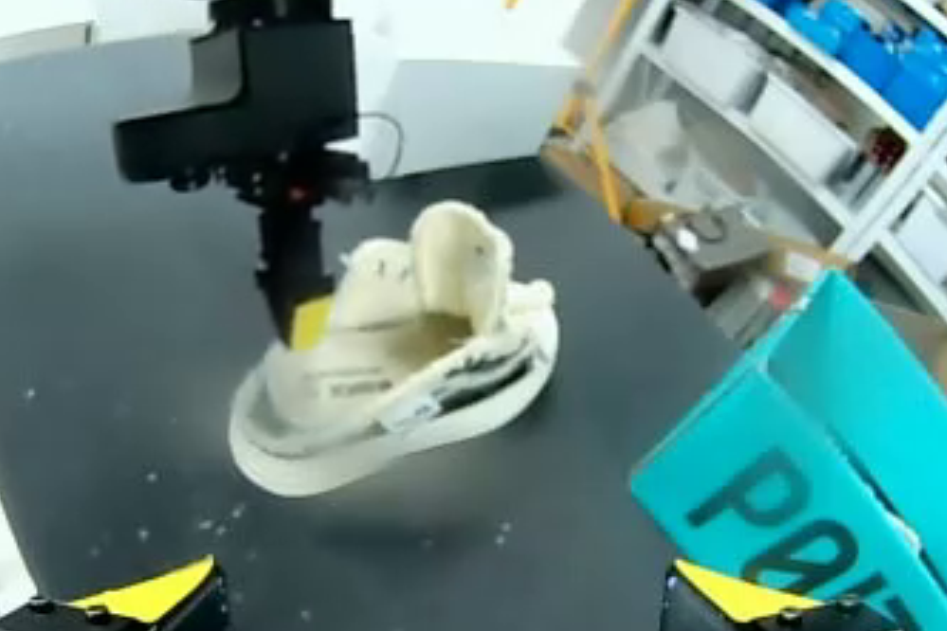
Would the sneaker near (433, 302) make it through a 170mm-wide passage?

yes

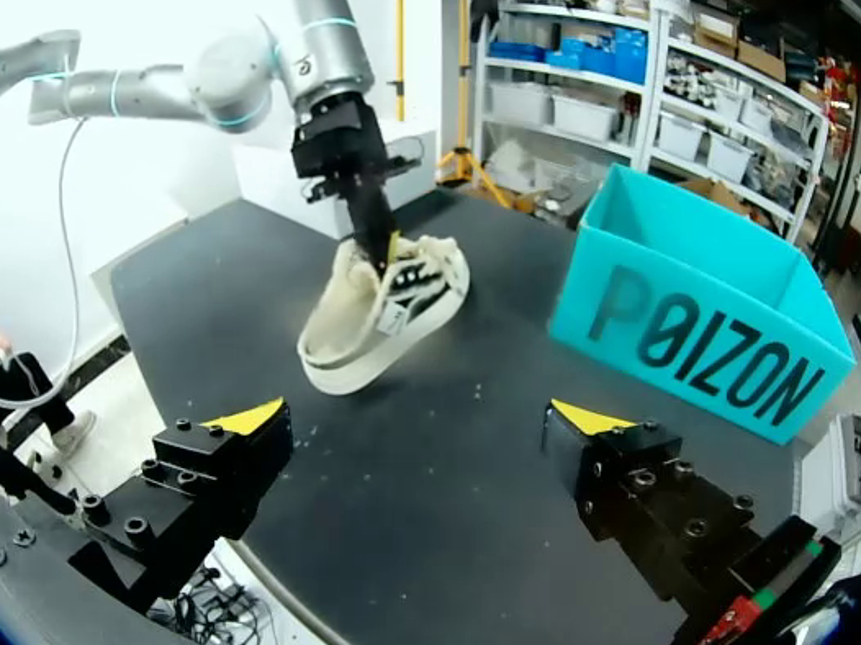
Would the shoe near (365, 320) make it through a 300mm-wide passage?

yes

